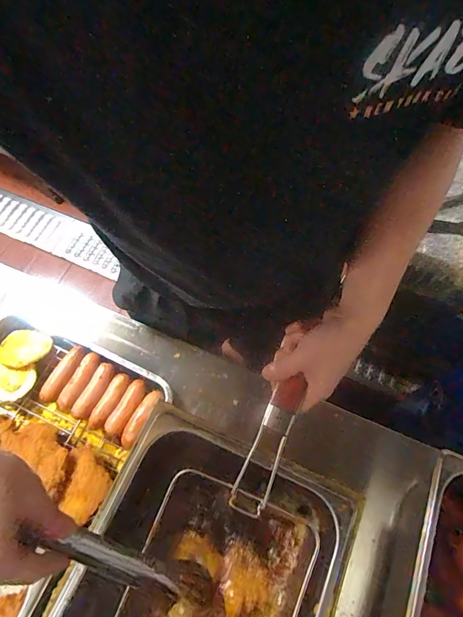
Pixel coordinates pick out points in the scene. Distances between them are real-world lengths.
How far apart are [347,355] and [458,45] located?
0.313m

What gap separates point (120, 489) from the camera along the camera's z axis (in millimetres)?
461

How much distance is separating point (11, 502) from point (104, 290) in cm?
145.6

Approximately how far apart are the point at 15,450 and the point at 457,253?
90.0 cm

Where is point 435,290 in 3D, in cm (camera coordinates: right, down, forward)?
(45.0, -4.0, 84.2)

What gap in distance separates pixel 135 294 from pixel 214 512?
0.335 meters

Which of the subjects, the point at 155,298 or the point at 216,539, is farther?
the point at 155,298

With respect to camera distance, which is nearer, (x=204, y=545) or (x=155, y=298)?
(x=204, y=545)

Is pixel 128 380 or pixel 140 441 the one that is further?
pixel 128 380

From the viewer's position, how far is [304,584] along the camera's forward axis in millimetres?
441

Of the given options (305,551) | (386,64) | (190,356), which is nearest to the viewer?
(386,64)

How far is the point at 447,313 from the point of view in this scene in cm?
84.9

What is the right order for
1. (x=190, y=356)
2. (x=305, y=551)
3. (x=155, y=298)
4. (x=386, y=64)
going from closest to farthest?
(x=386, y=64), (x=305, y=551), (x=155, y=298), (x=190, y=356)

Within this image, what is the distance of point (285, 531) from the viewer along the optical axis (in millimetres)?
497

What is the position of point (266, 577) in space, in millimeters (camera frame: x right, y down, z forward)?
(42, 322, 473)

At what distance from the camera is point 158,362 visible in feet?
2.272

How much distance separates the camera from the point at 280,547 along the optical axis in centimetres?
48.9

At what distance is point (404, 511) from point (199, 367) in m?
0.390

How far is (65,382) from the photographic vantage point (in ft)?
2.062

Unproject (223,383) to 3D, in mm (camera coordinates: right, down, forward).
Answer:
(-14, 128, 672)

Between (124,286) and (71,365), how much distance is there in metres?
0.155

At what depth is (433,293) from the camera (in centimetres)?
84.3

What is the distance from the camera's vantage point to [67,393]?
2.047 feet
